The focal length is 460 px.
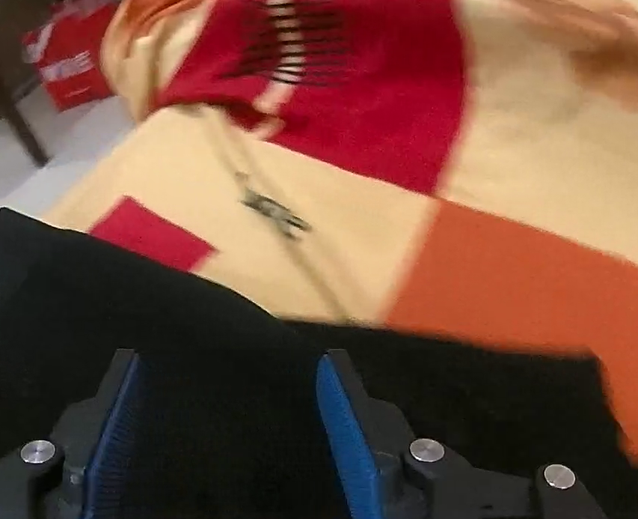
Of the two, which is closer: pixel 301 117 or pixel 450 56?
pixel 450 56

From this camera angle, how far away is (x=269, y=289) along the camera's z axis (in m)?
0.21

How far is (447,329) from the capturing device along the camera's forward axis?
0.597 feet

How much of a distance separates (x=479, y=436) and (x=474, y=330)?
0.05 meters

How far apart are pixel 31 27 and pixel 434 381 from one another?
230.1 centimetres

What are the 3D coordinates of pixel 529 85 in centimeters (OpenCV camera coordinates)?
(11.8, -9.0, 22.0)

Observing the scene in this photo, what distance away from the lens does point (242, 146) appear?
269mm

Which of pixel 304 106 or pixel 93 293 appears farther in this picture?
pixel 304 106

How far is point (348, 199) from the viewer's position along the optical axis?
0.23 meters

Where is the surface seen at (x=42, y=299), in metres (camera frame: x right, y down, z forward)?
(-0.123, 0.019, 0.180)

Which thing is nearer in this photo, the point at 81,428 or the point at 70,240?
the point at 81,428

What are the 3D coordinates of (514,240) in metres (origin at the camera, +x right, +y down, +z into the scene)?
(0.092, -0.008, 0.201)

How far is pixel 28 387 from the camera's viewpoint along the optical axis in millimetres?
153

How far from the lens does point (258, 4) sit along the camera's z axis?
296mm

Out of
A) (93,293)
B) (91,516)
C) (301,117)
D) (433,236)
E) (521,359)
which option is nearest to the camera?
(91,516)

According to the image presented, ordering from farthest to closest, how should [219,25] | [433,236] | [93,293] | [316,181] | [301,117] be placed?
[219,25], [301,117], [316,181], [433,236], [93,293]

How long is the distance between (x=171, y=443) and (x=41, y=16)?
90.04 inches

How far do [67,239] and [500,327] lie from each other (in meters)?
0.20

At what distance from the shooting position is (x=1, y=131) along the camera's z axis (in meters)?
1.50

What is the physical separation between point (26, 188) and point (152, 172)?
48.40 inches

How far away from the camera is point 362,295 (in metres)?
0.20

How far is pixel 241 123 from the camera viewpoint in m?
0.29

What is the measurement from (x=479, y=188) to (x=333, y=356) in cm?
14.5
